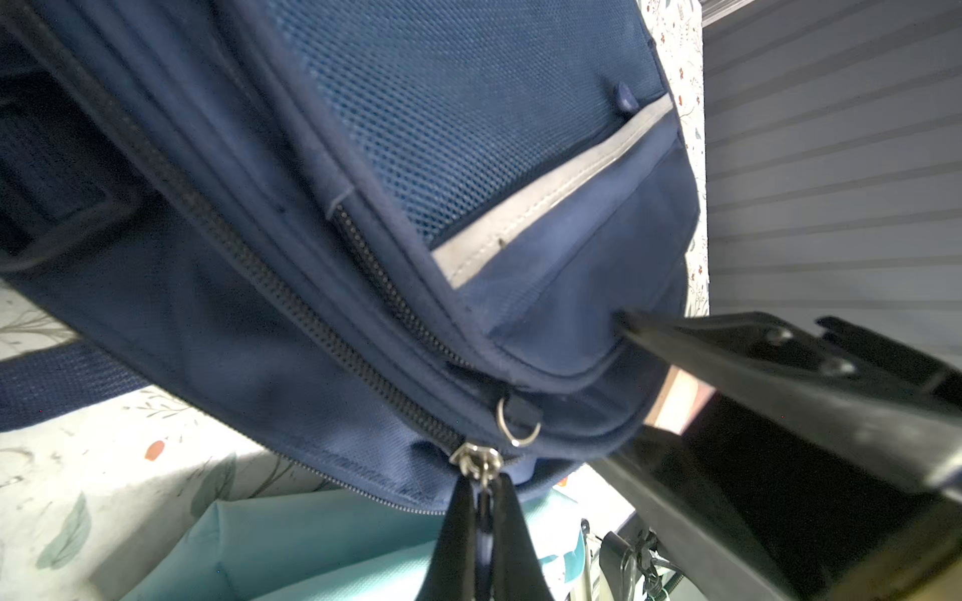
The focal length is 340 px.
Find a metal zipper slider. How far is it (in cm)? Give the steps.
Pixel: (479, 460)
Endpoints: (461, 446), (496, 477)
Span in the image = sqrt((496 - 461)^2 + (477 - 446)^2) = 47 px
Actual span ≈ 1.1 cm
Depth = focal length * actual span / span in the image = 340 * 1.1 / 47 = 8.0 cm
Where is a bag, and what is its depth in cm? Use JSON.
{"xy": [345, 211], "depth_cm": 6.1}
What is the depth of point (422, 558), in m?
0.155
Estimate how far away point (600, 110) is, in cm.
13.6
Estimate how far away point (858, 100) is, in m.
0.498
